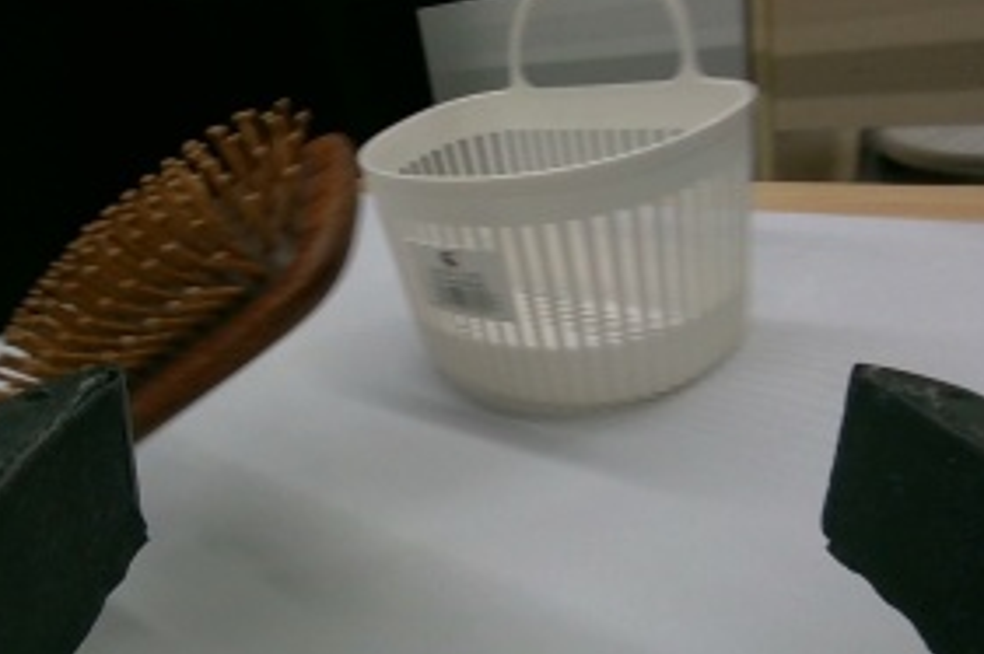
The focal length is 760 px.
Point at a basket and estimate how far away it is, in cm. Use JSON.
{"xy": [572, 257], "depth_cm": 26.0}
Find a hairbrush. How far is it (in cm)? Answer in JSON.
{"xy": [180, 257], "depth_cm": 20.0}
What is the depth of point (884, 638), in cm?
18.6
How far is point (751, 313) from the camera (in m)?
0.332
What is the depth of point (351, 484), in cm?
29.3
